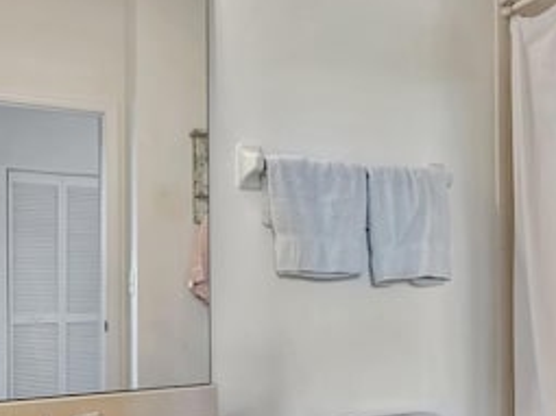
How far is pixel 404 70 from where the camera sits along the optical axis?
2124mm

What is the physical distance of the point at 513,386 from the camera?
2129mm

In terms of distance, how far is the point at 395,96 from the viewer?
2.10 m

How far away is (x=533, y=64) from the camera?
6.91 ft

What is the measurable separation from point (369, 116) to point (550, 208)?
618mm

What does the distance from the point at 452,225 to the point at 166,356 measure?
100cm

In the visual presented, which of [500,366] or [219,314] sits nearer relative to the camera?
[219,314]

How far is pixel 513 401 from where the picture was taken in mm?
2131

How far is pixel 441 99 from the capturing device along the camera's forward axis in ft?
7.13

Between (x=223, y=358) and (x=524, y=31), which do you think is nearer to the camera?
(x=223, y=358)

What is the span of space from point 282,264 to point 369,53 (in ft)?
2.34

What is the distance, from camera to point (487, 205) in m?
2.21

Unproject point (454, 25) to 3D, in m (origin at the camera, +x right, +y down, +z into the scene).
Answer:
(0.58, -0.58, 2.22)

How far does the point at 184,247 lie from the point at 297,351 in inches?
17.1

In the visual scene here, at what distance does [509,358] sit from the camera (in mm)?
2163

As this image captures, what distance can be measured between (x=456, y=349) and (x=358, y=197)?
2.03ft

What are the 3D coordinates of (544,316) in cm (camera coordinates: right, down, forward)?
(82, 34, 198)

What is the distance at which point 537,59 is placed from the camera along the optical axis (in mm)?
2088

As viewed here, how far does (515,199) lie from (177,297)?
1120 millimetres

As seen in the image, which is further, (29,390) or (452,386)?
(452,386)

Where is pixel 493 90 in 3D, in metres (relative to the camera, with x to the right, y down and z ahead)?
(0.73, -0.39, 2.26)
